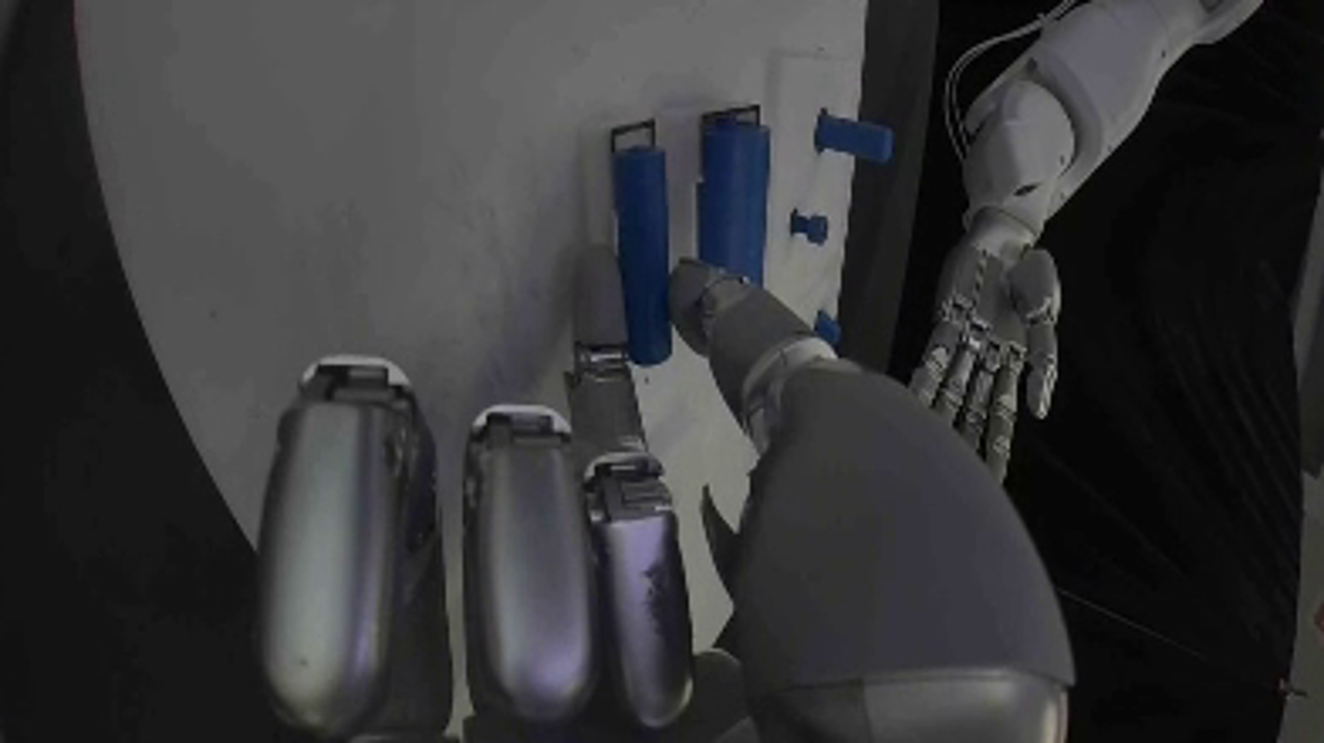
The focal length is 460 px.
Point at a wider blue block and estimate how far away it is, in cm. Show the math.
Pixel: (731, 194)
Edges: (701, 194), (769, 198)
Apparent span = √((769 - 701)² + (198 - 194)²) = 68 px
True span ≈ 2.4 cm
Distance = focal length × true span / apparent span = 460 × 2.4 / 68 = 16.2 cm
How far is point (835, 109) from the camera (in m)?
0.27
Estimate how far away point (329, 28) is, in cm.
6.3
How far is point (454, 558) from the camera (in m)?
0.12
